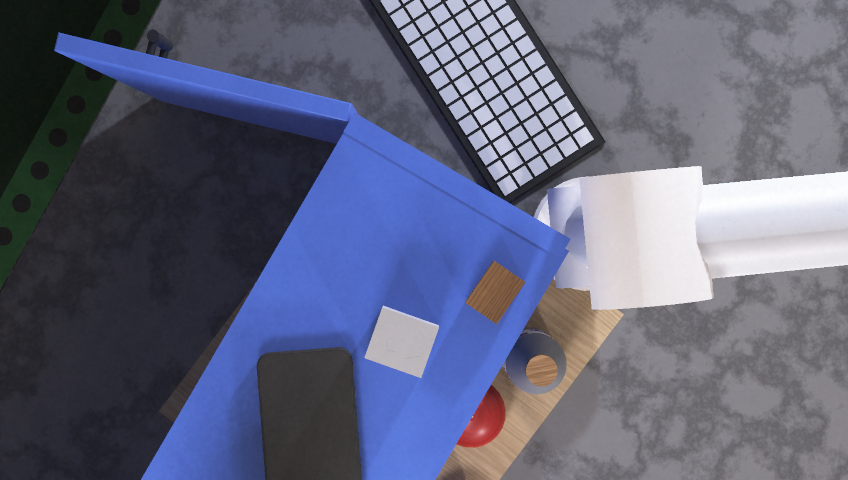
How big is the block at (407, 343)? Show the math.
True size ≈ 4.3 cm
Edge pixels: (374, 332), (430, 351)
Size in the image = √((430 - 374)² + (351 - 332)²) = 59 px
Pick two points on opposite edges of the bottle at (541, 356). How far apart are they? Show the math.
True size ≈ 5.8 cm
Edge pixels: (522, 389), (552, 338)
Size in the image = √((552 - 522)² + (389 - 338)²) = 59 px
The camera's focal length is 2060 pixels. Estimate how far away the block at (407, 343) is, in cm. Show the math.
Depth = focal length · true size / size in the image = 2060 · 4.3 / 59 = 150.1 cm
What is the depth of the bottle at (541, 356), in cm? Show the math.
Depth = focal length · true size / size in the image = 2060 · 5.8 / 59 = 202.5 cm
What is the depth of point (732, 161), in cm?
218.8
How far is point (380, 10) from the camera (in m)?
2.17
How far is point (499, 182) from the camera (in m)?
2.17
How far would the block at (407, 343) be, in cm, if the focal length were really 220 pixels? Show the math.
Depth = focal length · true size / size in the image = 220 · 4.3 / 59 = 16.0 cm
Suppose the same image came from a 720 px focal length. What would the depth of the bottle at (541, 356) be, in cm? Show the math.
Depth = focal length · true size / size in the image = 720 · 5.8 / 59 = 70.8 cm
